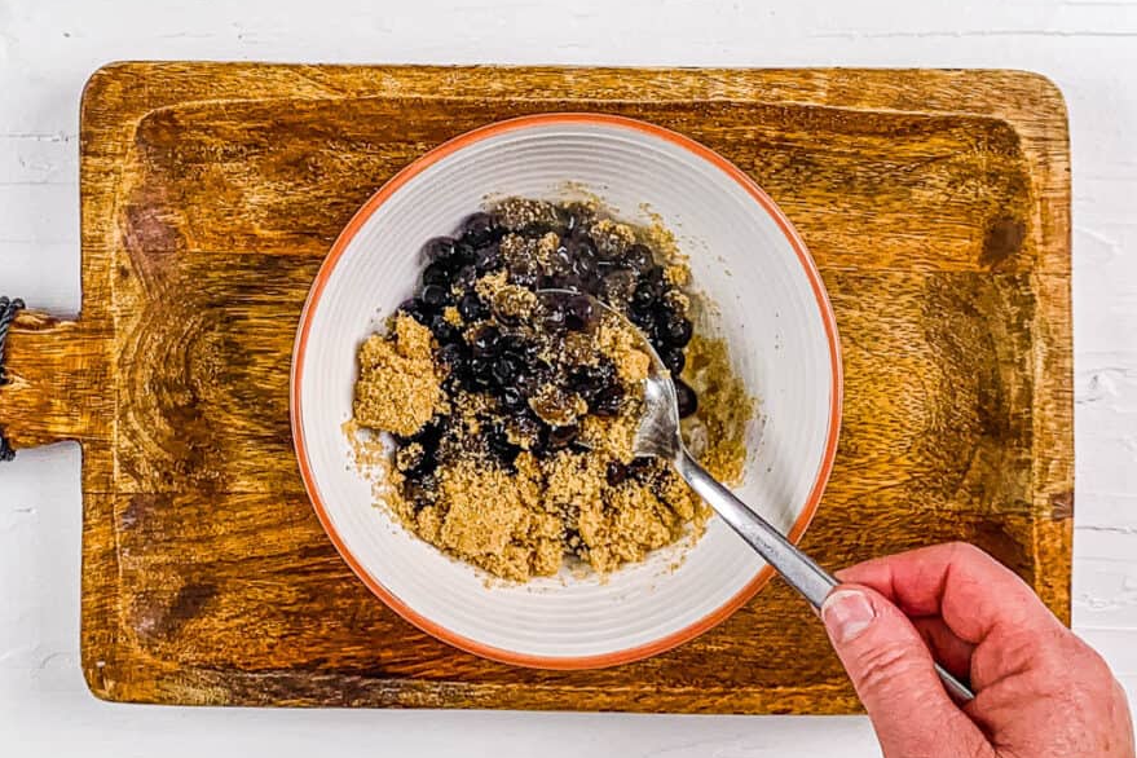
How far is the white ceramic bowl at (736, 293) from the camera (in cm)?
32.5
